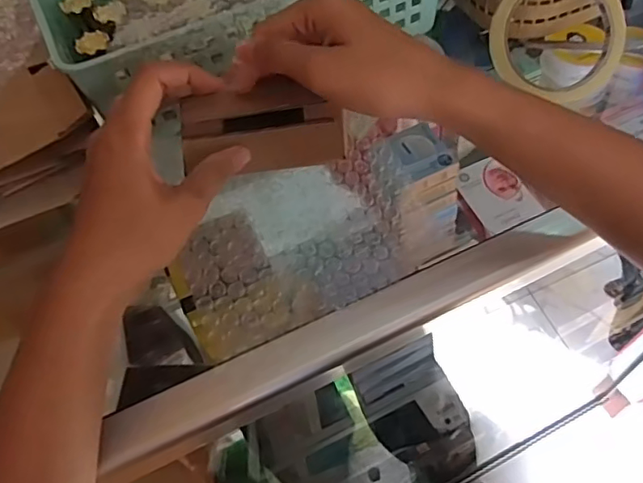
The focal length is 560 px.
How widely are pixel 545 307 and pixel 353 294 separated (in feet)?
3.977

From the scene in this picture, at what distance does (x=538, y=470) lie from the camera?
1.217 meters

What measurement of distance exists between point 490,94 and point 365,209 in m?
0.126

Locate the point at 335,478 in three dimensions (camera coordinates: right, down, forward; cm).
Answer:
(3.8, 49.4, 119.3)

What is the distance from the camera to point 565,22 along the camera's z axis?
435mm

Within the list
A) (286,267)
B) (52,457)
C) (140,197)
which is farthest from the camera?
(286,267)

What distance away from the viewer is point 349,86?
279 millimetres

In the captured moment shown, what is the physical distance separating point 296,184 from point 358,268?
8.1 centimetres

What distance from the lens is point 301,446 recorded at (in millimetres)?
711

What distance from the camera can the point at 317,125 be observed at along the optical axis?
346 mm

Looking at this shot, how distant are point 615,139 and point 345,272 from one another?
0.172 meters

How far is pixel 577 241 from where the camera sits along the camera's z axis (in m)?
0.339

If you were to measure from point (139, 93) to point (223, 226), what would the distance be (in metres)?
0.105

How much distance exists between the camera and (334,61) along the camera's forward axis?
275 mm

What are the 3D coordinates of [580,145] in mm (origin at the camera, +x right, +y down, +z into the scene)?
(133, -49, 269)

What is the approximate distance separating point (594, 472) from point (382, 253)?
1.144 m

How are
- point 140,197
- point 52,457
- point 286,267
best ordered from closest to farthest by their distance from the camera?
1. point 52,457
2. point 140,197
3. point 286,267

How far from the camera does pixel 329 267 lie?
13.85 inches

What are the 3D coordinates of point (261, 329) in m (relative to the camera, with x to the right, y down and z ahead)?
(-0.032, 0.051, 0.334)

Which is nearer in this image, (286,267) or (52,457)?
(52,457)

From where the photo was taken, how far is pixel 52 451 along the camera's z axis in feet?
0.884
